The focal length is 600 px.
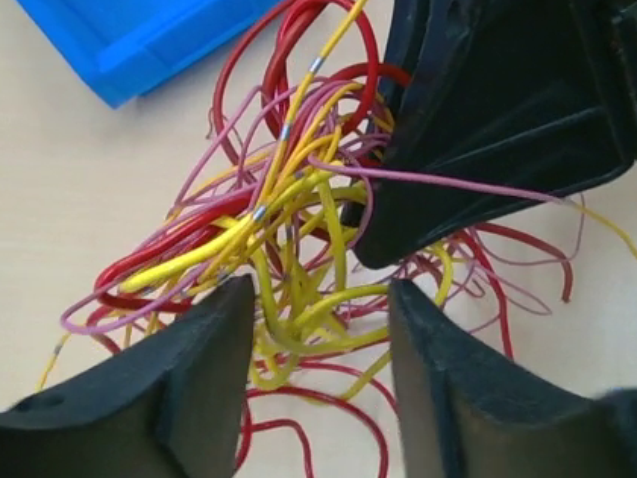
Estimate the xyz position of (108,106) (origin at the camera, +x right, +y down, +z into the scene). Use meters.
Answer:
(-0.145, -0.091, 0.412)

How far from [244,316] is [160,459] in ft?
0.190

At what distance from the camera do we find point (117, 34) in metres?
0.427

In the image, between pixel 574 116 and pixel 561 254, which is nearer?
pixel 574 116

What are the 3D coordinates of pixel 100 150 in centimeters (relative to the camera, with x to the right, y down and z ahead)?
(-14.6, -5.9, 40.1)

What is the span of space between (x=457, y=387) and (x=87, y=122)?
15.46 inches

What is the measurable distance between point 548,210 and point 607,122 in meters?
0.175

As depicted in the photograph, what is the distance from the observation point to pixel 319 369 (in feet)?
1.040

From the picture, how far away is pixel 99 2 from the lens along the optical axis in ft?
1.450

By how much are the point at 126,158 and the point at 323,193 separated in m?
0.283

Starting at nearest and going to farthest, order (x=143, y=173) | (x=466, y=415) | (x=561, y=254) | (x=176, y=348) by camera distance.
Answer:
(x=466, y=415)
(x=176, y=348)
(x=561, y=254)
(x=143, y=173)

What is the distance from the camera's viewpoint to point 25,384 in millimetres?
360

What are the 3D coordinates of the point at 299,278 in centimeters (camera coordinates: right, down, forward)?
(-0.5, 1.0, 15.4)

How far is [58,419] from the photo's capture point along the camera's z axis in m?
0.064

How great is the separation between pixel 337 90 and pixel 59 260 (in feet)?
0.954

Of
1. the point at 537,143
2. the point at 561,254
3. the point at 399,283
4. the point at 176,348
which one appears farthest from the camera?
the point at 561,254

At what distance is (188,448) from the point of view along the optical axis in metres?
0.087

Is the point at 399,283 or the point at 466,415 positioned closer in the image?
the point at 466,415

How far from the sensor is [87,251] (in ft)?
1.242

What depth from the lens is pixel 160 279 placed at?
0.443ft

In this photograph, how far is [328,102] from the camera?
147 mm

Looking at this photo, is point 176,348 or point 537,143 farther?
point 537,143
